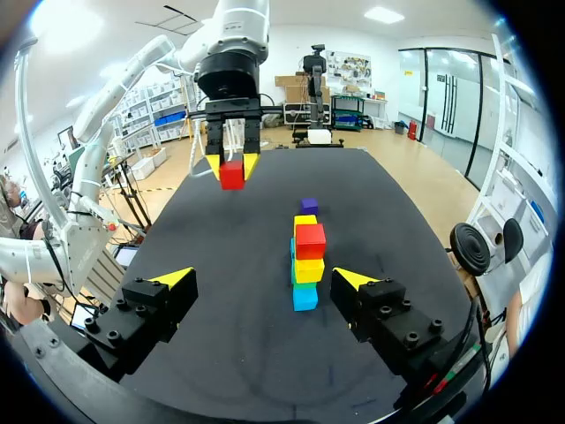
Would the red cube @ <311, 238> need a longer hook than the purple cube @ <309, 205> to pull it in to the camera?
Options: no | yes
no
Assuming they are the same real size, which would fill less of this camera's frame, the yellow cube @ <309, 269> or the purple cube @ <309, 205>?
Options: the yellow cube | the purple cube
the purple cube
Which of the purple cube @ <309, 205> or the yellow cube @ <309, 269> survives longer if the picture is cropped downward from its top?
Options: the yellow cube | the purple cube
the yellow cube
